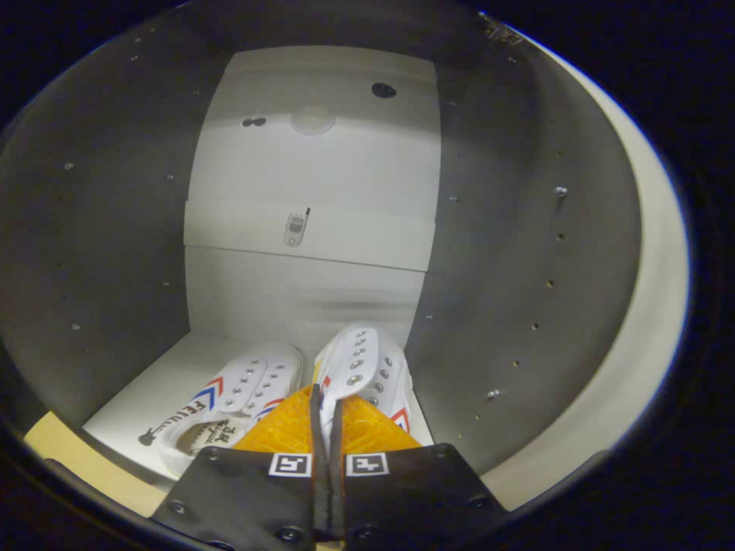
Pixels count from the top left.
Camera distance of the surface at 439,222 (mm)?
304 mm
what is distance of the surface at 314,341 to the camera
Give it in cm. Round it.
34 cm
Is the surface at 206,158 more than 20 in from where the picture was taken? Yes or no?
No
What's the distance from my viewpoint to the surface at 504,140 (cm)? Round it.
15 cm
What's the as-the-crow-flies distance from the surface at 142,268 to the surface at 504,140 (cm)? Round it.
39 cm
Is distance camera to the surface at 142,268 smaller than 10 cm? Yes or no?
No
